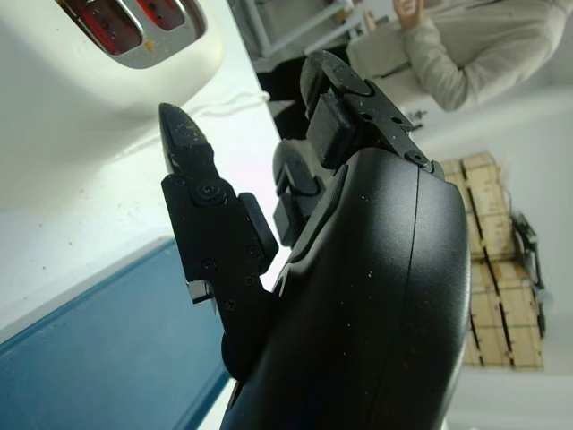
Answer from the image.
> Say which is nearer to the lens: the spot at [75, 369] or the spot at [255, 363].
The spot at [255, 363].
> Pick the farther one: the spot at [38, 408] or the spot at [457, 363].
It's the spot at [38, 408].
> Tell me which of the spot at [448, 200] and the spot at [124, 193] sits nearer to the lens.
The spot at [448, 200] is the nearer one.
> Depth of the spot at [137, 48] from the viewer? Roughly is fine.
Somewhere near 12 centimeters.
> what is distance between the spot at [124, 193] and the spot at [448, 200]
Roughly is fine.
Around 27 centimeters, point to point.
